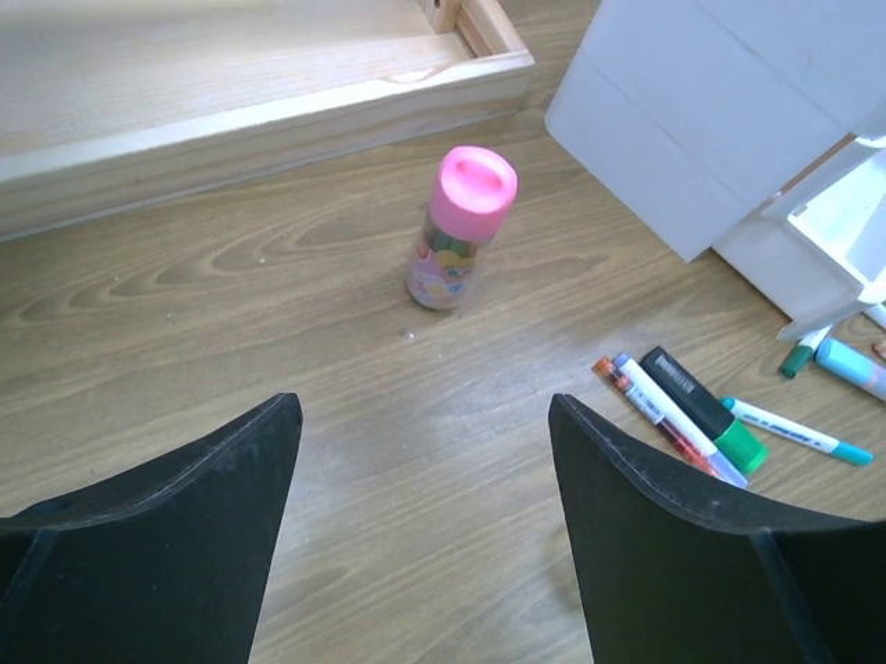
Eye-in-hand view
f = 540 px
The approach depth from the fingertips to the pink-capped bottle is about 6 inches.
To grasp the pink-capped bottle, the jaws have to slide right.
